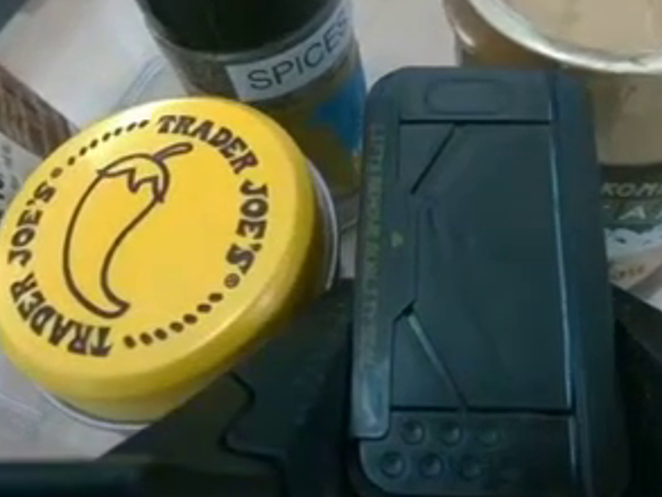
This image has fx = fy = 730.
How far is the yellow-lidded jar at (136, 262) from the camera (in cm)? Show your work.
Real size ≈ 4.7 cm
Edge pixels: (16, 365), (287, 136)
Apparent size = √((287 - 16)² + (365 - 136)²) = 355 px
Depth = focal length · real size / apparent size = 730 · 4.7 / 355 = 9.7 cm
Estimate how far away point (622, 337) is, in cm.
8.3
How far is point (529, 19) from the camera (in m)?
0.119
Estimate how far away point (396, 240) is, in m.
0.089
